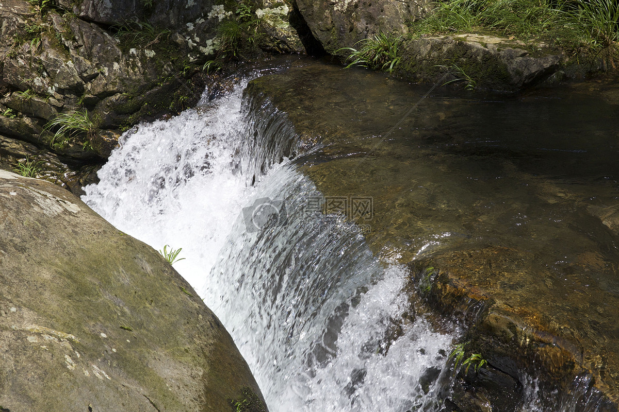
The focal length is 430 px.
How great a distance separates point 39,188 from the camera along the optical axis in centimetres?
246

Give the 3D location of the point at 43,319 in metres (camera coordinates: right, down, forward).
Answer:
(-1.14, 0.49, 1.83)

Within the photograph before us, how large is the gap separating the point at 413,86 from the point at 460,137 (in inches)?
60.6

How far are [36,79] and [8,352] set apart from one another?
5.24 metres

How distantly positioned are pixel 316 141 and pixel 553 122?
2.30 metres

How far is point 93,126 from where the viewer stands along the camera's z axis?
5.77 meters

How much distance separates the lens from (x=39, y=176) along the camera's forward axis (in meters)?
5.96

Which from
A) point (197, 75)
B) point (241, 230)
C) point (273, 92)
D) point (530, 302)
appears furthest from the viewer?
point (197, 75)

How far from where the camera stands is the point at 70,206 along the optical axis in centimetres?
247

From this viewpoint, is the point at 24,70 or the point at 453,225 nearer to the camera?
the point at 453,225

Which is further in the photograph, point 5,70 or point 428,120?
point 5,70

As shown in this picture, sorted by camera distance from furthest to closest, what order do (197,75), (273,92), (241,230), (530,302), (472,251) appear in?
(197,75) → (273,92) → (241,230) → (472,251) → (530,302)

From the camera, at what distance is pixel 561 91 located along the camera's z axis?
15.7 ft

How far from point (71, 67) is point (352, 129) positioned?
13.1ft

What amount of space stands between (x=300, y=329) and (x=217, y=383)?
0.68 m

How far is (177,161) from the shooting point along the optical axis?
5406 millimetres

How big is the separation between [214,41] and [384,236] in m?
4.71

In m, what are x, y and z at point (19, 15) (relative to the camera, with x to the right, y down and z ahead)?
(-3.91, -2.57, 5.73)

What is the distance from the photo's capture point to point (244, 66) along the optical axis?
6.16 meters

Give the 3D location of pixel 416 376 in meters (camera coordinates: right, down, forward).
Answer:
(0.55, 0.87, 2.18)

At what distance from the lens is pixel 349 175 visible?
3354mm

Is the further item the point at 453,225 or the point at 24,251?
the point at 453,225

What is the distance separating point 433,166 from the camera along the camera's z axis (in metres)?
3.43
